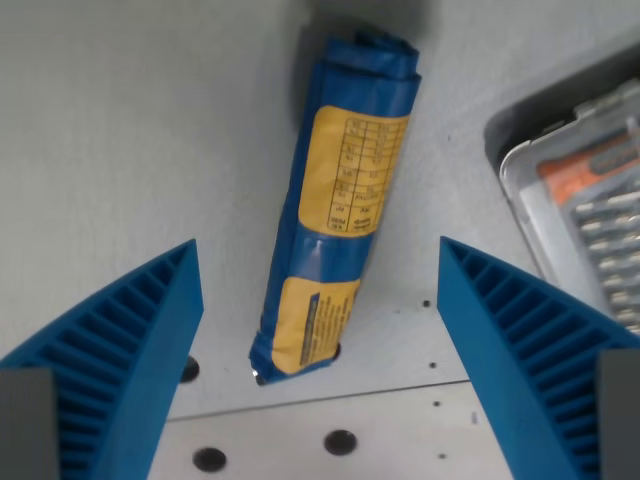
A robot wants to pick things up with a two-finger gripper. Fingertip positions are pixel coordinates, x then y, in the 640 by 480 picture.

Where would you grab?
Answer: [[254, 202], [394, 231]]

